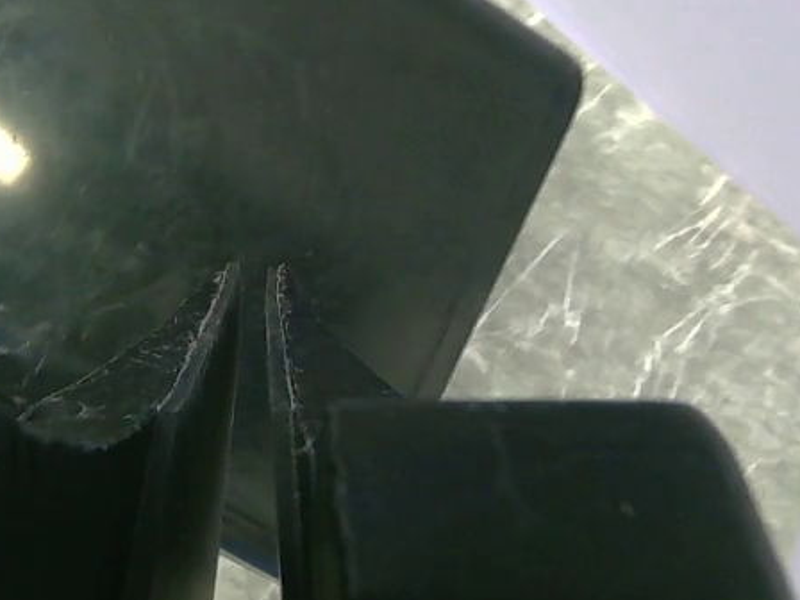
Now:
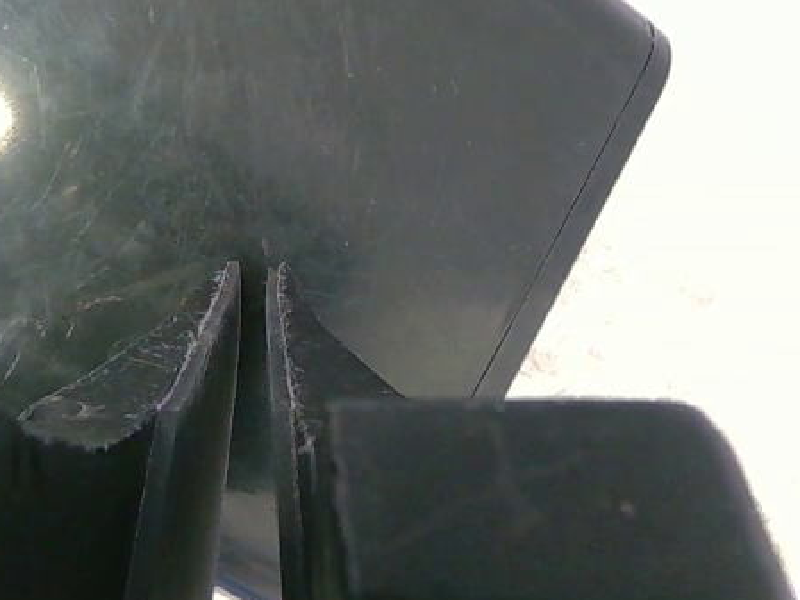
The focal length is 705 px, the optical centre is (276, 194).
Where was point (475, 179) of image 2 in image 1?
[416, 195]
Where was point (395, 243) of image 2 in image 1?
[350, 251]
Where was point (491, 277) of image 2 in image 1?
[434, 276]
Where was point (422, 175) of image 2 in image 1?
[370, 194]
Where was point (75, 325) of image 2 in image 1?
[89, 329]
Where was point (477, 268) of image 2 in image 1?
[421, 269]
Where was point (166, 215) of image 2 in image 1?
[160, 236]
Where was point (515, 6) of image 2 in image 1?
[442, 50]
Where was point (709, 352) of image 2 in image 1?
[687, 348]
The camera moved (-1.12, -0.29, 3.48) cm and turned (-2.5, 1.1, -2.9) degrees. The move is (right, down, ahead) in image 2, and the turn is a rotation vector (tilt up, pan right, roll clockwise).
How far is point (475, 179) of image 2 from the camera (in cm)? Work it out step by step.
Same point in image 1: (416, 195)
Lens distortion: small
With the camera's turn undone = (416, 195) rotated by (2.5, -1.1, 2.9) degrees = (403, 171)
Shift in x = 403 - 475 = -72 px
Pixels from centre = 403 - 276 = 127 px
Depth = (focal length × move right - pixels from centre × move ahead) / shift = (705 × (-1.12) - 127 × 3.48) / (-72) = (-789.6 - 441.96) / (-72) = -1231.56 / (-72) = 17.1 cm
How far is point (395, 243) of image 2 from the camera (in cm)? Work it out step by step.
Same point in image 1: (350, 251)
Lens distortion: small
With the camera's turn undone = (350, 251) rotated by (2.5, -1.1, 2.9) degrees = (334, 223)
Shift in x = 334 - 395 = -61 px
Pixels from centre = 334 - 276 = 58 px
Depth = (focal length × move right - pixels from centre × move ahead) / shift = (705 × (-1.12) - 58 × 3.48) / (-61) = (-789.6 - 201.84) / (-61) = -991.44 / (-61) = 16.3 cm
